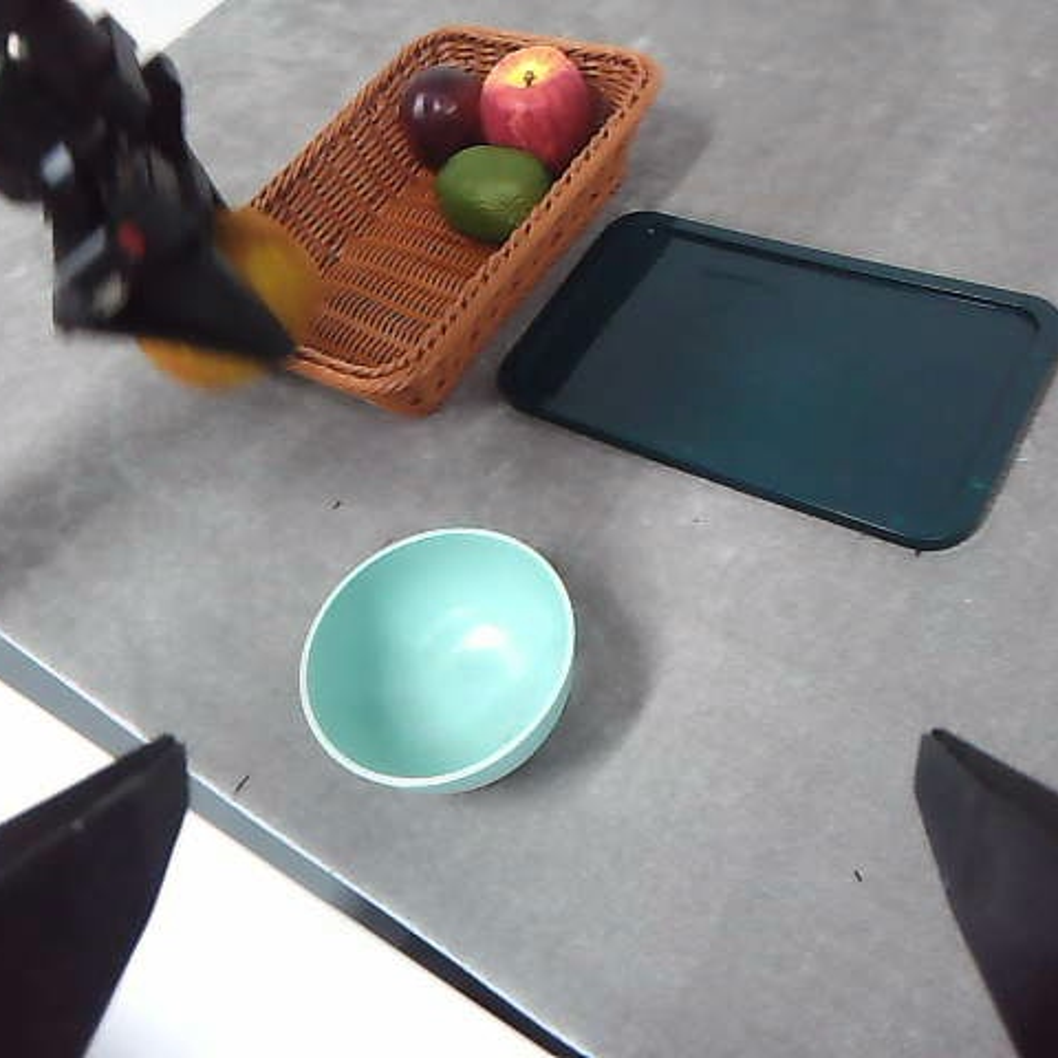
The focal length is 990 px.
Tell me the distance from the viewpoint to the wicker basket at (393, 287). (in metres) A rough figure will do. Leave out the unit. 0.62
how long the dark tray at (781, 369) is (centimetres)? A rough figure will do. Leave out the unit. 27
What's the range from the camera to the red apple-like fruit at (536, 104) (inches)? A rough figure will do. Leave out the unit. 23
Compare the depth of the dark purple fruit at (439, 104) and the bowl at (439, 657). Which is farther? dark purple fruit
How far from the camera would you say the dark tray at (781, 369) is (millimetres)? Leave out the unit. 527
